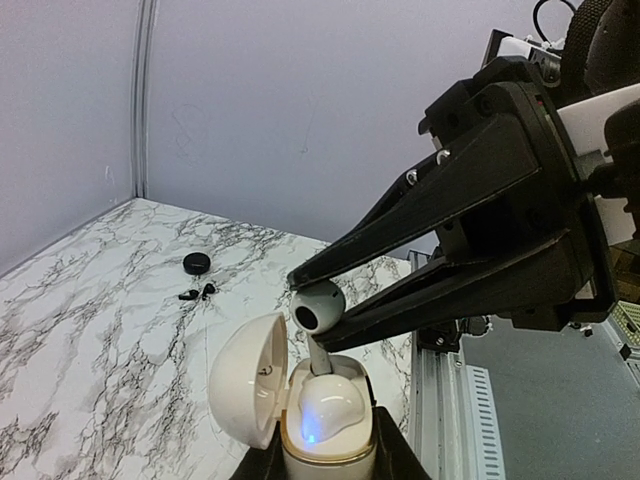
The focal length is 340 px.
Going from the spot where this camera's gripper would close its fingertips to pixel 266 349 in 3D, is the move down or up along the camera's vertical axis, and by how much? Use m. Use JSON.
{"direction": "up", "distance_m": 0.027}

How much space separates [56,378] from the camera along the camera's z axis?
11.85 inches

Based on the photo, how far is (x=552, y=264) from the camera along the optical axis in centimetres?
8.3

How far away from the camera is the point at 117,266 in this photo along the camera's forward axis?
1.714ft

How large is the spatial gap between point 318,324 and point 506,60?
0.105 meters

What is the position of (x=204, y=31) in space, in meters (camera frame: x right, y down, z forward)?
(-0.277, -0.490, 0.628)

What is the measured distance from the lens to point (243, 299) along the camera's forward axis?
514mm

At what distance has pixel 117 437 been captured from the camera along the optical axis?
0.268 m

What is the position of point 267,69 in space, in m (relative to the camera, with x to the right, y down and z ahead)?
(-0.125, -0.378, 0.647)

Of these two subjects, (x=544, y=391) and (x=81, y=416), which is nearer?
(x=81, y=416)

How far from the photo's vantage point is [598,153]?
0.276 ft

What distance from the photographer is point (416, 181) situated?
12.4 centimetres

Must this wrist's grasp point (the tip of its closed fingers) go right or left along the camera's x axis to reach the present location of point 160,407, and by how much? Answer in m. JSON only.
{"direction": "left", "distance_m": 0.186}

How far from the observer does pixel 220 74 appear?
0.668m

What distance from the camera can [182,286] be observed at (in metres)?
0.513

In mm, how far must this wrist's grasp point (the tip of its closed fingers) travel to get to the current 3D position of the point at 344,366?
18

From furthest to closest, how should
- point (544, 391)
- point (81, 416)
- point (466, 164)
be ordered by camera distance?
1. point (544, 391)
2. point (81, 416)
3. point (466, 164)

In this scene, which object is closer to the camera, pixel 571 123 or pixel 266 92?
pixel 571 123

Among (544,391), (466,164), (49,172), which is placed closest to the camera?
(466,164)

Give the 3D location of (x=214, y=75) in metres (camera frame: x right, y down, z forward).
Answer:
(-0.254, -0.389, 0.672)

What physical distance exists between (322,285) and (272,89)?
2.218ft

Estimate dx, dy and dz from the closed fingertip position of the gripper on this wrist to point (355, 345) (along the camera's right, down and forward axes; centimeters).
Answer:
(0.7, -2.6, -0.3)

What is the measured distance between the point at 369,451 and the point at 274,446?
2.3cm

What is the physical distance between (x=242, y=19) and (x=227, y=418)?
30.49 inches

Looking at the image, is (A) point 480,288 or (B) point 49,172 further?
(B) point 49,172

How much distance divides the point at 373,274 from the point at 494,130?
565 mm

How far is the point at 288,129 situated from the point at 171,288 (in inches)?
16.14
